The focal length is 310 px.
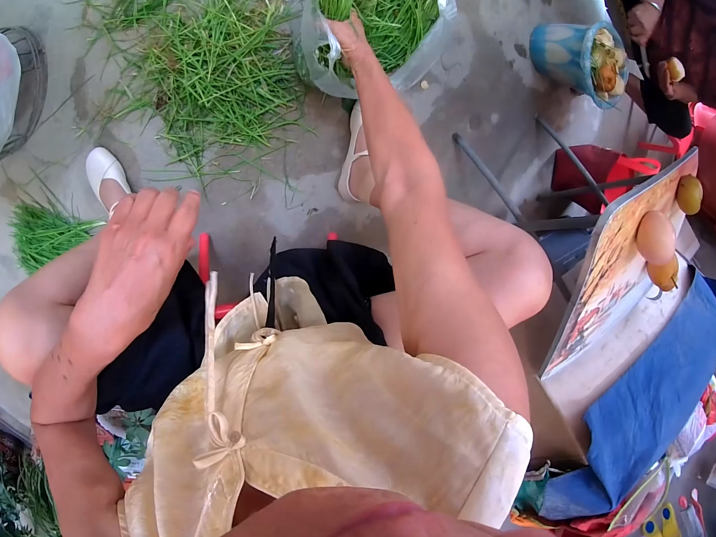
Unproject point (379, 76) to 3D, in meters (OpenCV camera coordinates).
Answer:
(0.037, -0.271, 0.385)

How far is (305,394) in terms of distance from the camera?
222 mm

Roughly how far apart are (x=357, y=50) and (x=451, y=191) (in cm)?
56.1

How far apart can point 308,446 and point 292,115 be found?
60.3 centimetres

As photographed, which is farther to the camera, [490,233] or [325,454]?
[490,233]

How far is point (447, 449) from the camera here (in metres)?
0.158

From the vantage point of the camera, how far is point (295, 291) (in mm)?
464

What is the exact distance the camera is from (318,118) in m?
0.608

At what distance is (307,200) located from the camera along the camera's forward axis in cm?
71.8

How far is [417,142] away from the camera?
1.171ft

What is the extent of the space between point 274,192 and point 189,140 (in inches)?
8.90

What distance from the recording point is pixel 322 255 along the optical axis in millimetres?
579

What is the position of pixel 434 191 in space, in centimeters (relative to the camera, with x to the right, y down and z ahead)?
(8.7, -8.5, 33.8)

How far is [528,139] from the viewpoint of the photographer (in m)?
0.798

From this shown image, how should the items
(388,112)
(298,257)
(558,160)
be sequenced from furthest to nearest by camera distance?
(558,160) > (298,257) > (388,112)

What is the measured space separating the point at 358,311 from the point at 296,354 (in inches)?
7.71

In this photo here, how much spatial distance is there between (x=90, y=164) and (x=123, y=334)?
525 mm

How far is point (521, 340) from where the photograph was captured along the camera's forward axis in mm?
627

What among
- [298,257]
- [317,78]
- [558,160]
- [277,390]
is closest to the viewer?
[277,390]

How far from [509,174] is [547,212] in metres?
0.347

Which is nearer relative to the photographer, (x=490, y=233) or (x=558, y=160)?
(x=490, y=233)

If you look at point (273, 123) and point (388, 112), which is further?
point (273, 123)

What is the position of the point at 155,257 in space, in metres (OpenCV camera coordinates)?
(-0.154, -0.007, 0.203)
